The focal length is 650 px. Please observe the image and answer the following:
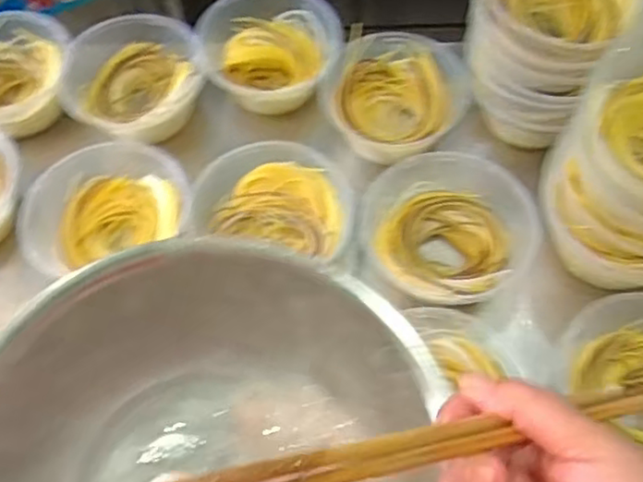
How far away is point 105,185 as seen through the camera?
725 millimetres

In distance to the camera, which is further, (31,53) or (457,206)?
(31,53)

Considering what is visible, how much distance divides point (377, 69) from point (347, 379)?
453 mm

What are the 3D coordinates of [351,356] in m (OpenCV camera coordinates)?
(0.021, 0.079, 0.444)

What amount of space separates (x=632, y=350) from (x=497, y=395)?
0.389 m

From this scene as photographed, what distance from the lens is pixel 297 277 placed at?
0.417 metres

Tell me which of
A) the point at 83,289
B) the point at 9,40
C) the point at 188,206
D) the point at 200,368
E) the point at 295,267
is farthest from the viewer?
the point at 9,40

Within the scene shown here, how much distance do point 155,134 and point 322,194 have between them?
0.231 metres

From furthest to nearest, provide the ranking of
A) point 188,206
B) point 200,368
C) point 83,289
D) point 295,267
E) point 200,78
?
1. point 200,78
2. point 188,206
3. point 200,368
4. point 295,267
5. point 83,289

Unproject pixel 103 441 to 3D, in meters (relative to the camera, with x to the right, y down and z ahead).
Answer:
(-0.145, 0.134, 0.433)

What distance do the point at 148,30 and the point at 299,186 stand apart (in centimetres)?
30.4

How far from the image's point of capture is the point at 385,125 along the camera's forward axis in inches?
31.70

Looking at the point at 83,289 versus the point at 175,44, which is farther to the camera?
the point at 175,44

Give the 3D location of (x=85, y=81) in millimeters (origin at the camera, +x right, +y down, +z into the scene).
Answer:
(-291, -197, 802)

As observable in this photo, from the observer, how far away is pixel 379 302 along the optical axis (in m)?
0.409

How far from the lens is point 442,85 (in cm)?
76.8

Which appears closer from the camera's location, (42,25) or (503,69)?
(503,69)

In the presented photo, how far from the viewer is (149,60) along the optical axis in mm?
830

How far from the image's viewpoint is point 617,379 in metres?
0.601

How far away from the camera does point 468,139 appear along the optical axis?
86.3cm

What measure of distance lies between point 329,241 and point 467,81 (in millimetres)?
254

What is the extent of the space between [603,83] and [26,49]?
2.297ft

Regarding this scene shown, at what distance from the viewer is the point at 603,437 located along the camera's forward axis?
26.2cm
